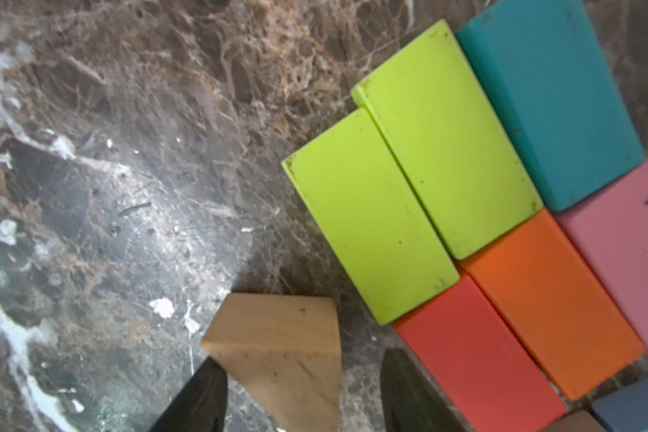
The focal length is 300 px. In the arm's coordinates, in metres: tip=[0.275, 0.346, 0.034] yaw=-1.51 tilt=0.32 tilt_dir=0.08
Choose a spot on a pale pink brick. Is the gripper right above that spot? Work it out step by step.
Pale pink brick: at (645, 264)
Where the gripper would land: (307, 367)
Offset right in the image: about 0.106 m
Offset up in the image: about 0.031 m
Image right, in the arm's axes = (cos(yaw), sin(yaw)) = (cos(-1.51), sin(-1.51)) = (0.061, -0.998)
Image up, in the arm's axes = (-sin(yaw), cos(yaw)) = (0.998, 0.061)
Move = offset right * image right + offset up * image up = 0.106 * (0.061, -0.998) + 0.031 * (0.998, 0.061) = (0.037, -0.104) m
Goal = tip + move = (0.275, 0.346) + (0.037, -0.104) = (0.312, 0.242) m
Distance to move = sqrt(0.037^2 + (-0.104)^2) = 0.110 m
Lined up (within 0.02 m)? 0.110 >= 0.02, so no
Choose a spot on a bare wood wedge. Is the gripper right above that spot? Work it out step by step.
Bare wood wedge: at (282, 348)
Where the gripper would land: (307, 367)
Offset right in the image: about -0.006 m
Offset up in the image: about 0.011 m
Image right, in the arm's axes = (cos(yaw), sin(yaw)) = (cos(-1.51), sin(-1.51)) = (0.061, -0.998)
Image up, in the arm's axes = (-sin(yaw), cos(yaw)) = (0.998, 0.061)
Move = offset right * image right + offset up * image up = -0.006 * (0.061, -0.998) + 0.011 * (0.998, 0.061) = (0.011, 0.007) m
Goal = tip + move = (0.275, 0.346) + (0.011, 0.007) = (0.286, 0.353) m
Distance to move = sqrt(0.011^2 + 0.007^2) = 0.013 m
Lined up (within 0.02 m)? 0.013 < 0.02, so yes
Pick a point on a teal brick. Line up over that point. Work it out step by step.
Teal brick: at (548, 83)
Where the gripper would land: (307, 367)
Offset right in the image: about 0.068 m
Offset up in the image: about 0.081 m
Image right, in the arm's axes = (cos(yaw), sin(yaw)) = (cos(-1.51), sin(-1.51)) = (0.061, -0.998)
Image up, in the arm's axes = (-sin(yaw), cos(yaw)) = (0.998, 0.061)
Move = offset right * image right + offset up * image up = 0.068 * (0.061, -0.998) + 0.081 * (0.998, 0.061) = (0.085, -0.063) m
Goal = tip + move = (0.275, 0.346) + (0.085, -0.063) = (0.360, 0.283) m
Distance to move = sqrt(0.085^2 + (-0.063)^2) = 0.106 m
Already lined up (within 0.02 m)? 0.106 >= 0.02, so no
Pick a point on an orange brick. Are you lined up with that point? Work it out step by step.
Orange brick: at (552, 301)
Where the gripper would land: (307, 367)
Offset right in the image: about 0.078 m
Offset up in the image: about 0.019 m
Image right, in the arm's axes = (cos(yaw), sin(yaw)) = (cos(-1.51), sin(-1.51)) = (0.061, -0.998)
Image up, in the arm's axes = (-sin(yaw), cos(yaw)) = (0.998, 0.061)
Move = offset right * image right + offset up * image up = 0.078 * (0.061, -0.998) + 0.019 * (0.998, 0.061) = (0.024, -0.077) m
Goal = tip + move = (0.275, 0.346) + (0.024, -0.077) = (0.299, 0.269) m
Distance to move = sqrt(0.024^2 + (-0.077)^2) = 0.081 m
Lined up (within 0.02 m)? 0.081 >= 0.02, so no
